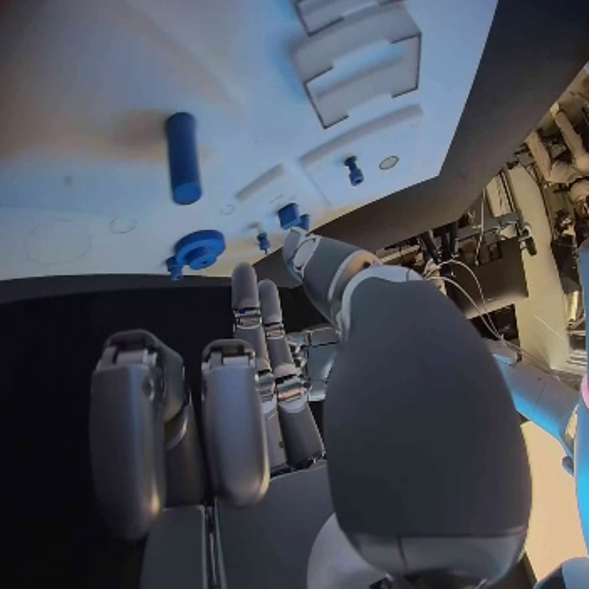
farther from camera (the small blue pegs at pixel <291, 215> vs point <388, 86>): the small blue pegs at pixel <291, 215>
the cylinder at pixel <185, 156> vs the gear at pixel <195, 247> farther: the gear
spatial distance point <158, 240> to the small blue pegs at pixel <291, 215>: 143 millimetres
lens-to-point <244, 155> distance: 166 millimetres
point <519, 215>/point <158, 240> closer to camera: point <158, 240>
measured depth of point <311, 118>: 151 millimetres
